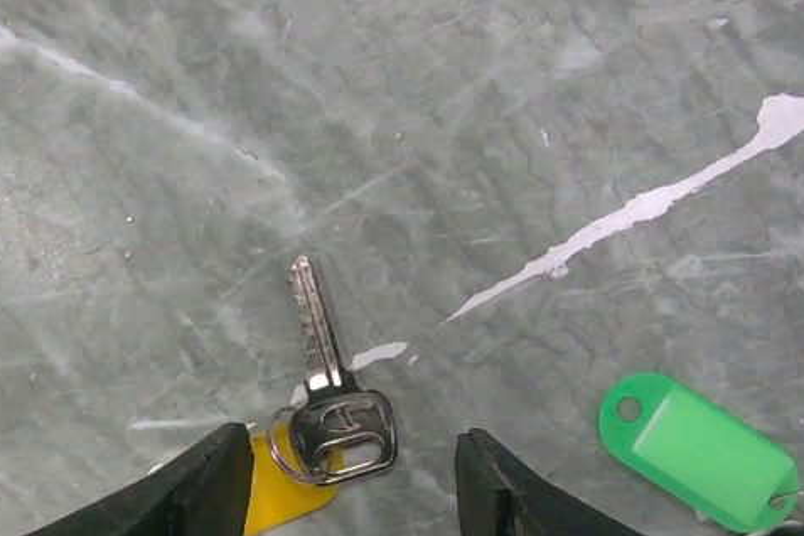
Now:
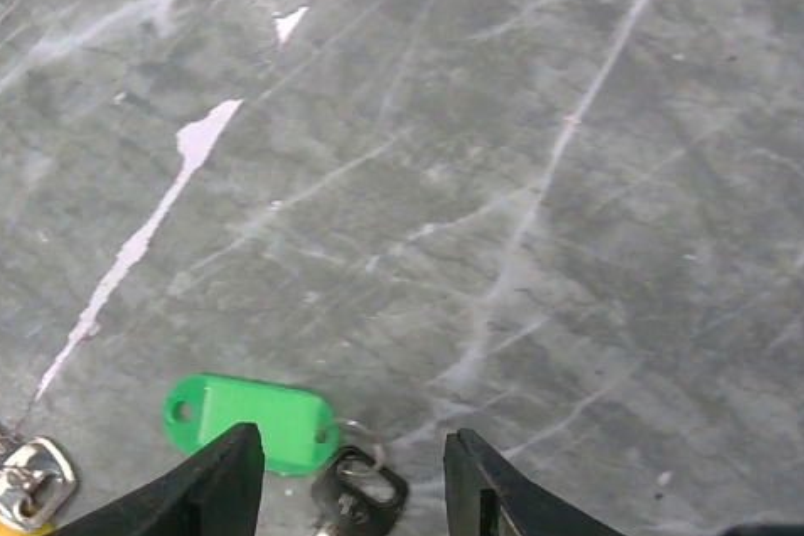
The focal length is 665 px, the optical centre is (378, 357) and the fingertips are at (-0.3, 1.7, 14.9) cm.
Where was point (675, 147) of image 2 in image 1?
out of view
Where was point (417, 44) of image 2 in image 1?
out of view
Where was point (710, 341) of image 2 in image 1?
out of view
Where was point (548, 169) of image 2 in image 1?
out of view
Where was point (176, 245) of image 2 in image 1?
[702, 223]
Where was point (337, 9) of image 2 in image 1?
out of view
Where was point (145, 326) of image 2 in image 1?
[623, 295]
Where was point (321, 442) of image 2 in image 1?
[772, 508]
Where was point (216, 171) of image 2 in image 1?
[789, 163]
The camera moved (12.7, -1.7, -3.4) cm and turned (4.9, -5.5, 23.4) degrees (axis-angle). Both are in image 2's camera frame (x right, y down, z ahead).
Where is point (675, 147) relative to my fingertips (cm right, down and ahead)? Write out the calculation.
Match in image 1: out of view, so can't triangulate
Depth by eye ~ 16.1 cm
Right of the camera = (x - centre x) * depth / focal length = (675 - 378) * 16.1 / 665 = 7.2 cm
Down from the camera = (y - centre y) * depth / focal length = (147 - 357) * 16.1 / 665 = -5.1 cm
From the fingertips = (right, down, depth) - fingertips = (7.2, -5.1, 16.1) - (-0.3, 1.7, 14.9) = (7.5, -6.8, 1.2) cm
Between the fingers? no
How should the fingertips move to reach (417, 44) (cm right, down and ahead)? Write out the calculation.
Match in image 1: out of view, so can't triangulate
Depth by eye ~ 16.9 cm
Right of the camera = (x - centre x) * depth / focal length = (417 - 378) * 16.9 / 665 = 1.0 cm
Down from the camera = (y - centre y) * depth / focal length = (44 - 357) * 16.9 / 665 = -8.0 cm
From the fingertips = (right, down, depth) - fingertips = (1.0, -8.0, 16.9) - (-0.3, 1.7, 14.9) = (1.3, -9.7, 2.0) cm
Between the fingers? no
